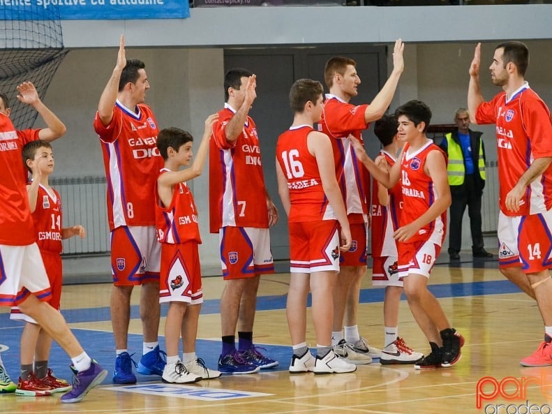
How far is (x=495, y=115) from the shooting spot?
1529cm

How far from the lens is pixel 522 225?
14.6 meters

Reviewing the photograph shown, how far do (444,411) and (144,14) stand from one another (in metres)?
19.1

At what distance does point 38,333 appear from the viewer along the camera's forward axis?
1399 cm

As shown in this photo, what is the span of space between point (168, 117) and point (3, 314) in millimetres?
11058

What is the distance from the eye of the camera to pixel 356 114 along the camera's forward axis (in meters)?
14.8

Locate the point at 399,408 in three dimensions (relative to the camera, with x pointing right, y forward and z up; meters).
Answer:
(0.67, 11.62, -1.09)

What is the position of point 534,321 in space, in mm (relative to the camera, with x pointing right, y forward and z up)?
(2328, 19302, -1029)

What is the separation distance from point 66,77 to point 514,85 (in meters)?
20.1

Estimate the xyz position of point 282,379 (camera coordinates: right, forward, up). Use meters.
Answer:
(0.04, 14.20, -1.14)

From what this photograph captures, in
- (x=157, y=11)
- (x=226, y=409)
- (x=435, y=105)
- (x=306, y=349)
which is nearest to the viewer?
(x=226, y=409)

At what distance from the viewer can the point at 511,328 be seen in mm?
18502

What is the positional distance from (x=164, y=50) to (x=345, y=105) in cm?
2018

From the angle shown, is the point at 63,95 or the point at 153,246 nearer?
the point at 153,246

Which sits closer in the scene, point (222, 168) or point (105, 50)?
point (222, 168)

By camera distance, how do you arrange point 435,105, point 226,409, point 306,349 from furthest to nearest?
point 435,105 > point 306,349 > point 226,409

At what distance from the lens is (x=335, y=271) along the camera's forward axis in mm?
14676

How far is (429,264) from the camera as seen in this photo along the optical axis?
14.5 m

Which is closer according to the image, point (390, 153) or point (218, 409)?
point (218, 409)

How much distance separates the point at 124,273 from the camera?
48.4 ft

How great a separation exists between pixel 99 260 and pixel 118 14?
6.42 metres

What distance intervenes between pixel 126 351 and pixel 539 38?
20208 millimetres

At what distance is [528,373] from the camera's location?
1364 cm
